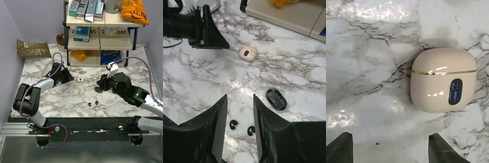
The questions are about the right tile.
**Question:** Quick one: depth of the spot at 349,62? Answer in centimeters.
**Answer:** 17.5

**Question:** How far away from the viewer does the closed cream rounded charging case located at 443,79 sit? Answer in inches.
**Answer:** 7.5

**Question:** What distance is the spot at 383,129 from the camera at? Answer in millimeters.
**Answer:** 198

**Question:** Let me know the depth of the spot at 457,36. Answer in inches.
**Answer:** 8.8

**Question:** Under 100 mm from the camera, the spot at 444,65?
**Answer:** no

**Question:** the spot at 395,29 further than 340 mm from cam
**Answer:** no

